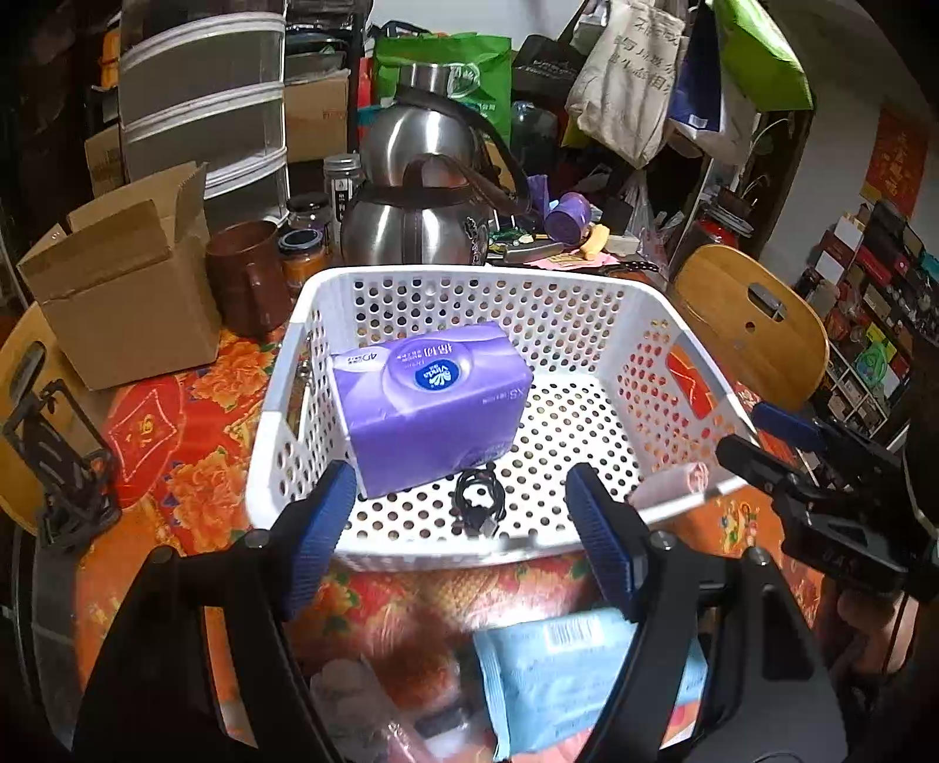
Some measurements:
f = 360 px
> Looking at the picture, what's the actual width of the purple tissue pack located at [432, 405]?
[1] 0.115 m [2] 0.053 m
1
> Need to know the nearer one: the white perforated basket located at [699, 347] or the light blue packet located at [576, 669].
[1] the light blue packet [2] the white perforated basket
1
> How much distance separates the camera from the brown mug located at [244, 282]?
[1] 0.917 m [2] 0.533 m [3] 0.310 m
3
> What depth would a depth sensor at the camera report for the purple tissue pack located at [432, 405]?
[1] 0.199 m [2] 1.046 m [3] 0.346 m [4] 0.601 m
1
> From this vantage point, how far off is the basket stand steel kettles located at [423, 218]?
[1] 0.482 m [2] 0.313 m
2
